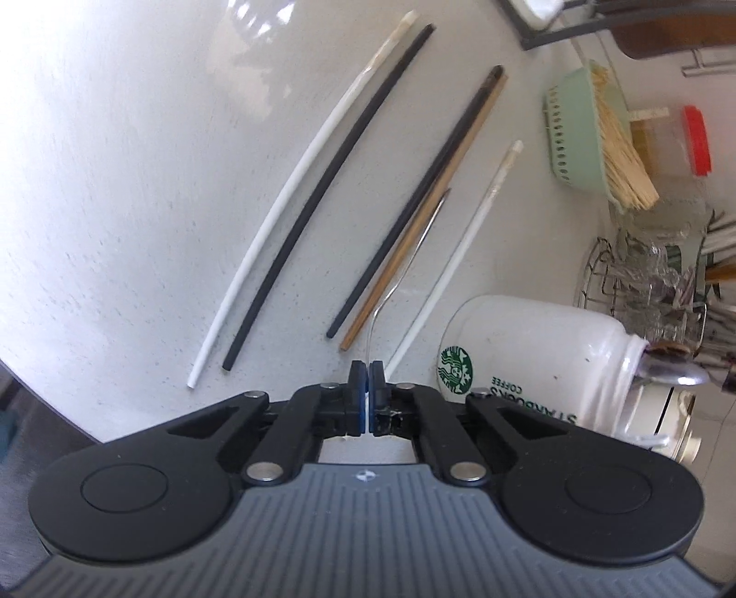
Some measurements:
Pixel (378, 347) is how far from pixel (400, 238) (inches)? 2.4 in
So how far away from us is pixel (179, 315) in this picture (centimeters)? 12.8 cm
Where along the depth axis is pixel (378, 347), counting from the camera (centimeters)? 18.6 cm
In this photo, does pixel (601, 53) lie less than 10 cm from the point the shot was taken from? nope
